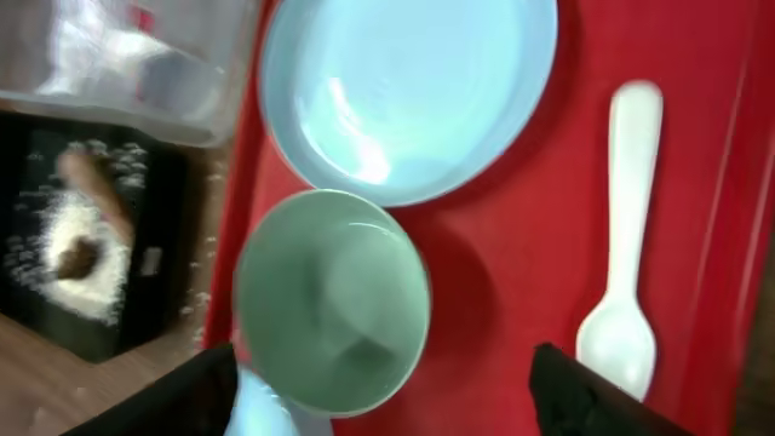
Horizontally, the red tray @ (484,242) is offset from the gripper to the right.
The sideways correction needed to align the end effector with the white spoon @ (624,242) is 11.3 centimetres right.
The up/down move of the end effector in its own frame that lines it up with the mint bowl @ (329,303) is 8.6 centimetres down.
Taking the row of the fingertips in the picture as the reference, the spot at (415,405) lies below it.
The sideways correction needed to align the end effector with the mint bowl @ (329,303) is 3.6 centimetres left.
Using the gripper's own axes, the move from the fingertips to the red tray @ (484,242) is 5.6 centimetres right, 3.4 centimetres down and 12.3 centimetres forward.
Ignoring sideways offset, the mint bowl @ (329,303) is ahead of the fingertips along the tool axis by 13.7 centimetres.
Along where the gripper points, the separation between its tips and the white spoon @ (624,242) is 9.2 centimetres.
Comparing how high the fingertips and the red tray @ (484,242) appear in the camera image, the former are lower.
